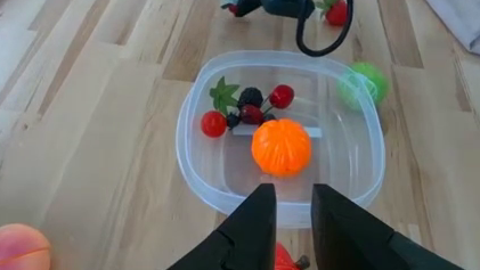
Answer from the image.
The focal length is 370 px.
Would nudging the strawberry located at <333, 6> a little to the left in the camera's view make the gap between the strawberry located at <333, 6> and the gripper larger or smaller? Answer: smaller
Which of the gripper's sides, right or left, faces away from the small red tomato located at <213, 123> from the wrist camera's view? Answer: right
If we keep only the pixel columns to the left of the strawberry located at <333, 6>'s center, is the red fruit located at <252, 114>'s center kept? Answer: yes
